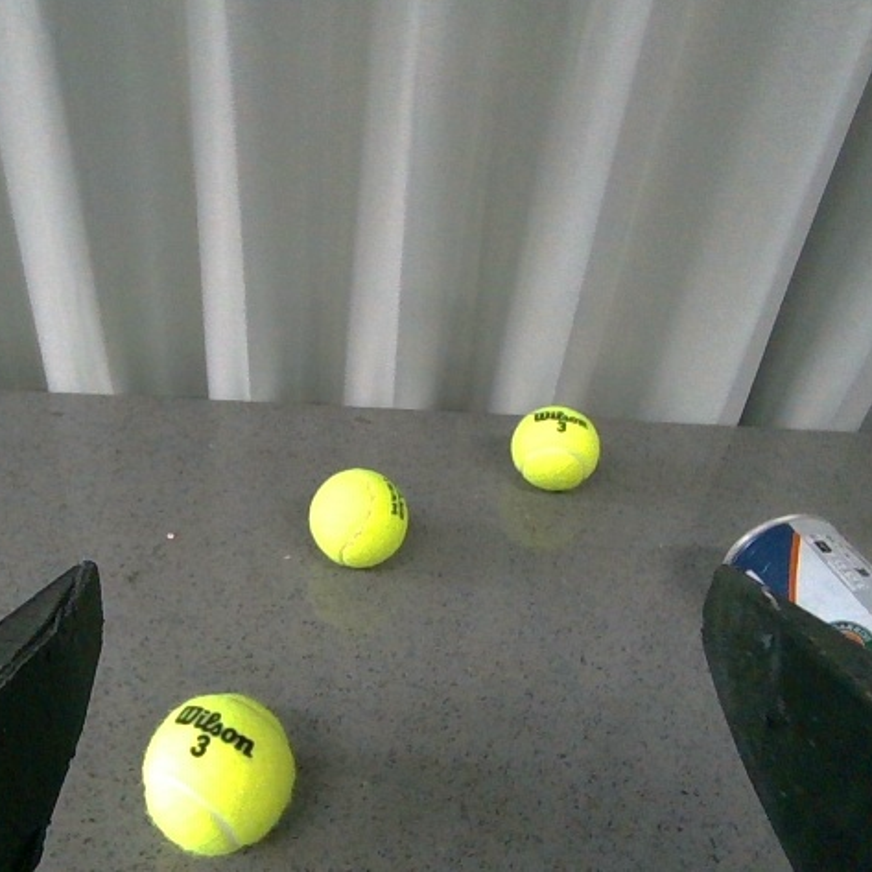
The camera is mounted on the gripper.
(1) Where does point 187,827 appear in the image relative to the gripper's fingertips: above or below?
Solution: Below
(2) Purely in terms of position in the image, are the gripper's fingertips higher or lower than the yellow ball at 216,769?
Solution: Higher
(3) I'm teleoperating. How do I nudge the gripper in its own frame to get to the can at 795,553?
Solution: 26 centimetres to the right / 20 centimetres down / 25 centimetres forward
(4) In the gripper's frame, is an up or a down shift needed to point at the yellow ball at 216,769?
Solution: Down
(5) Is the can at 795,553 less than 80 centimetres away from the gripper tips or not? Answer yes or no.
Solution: Yes
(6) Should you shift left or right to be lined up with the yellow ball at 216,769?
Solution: Left
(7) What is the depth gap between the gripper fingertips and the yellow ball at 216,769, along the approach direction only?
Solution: 12 centimetres
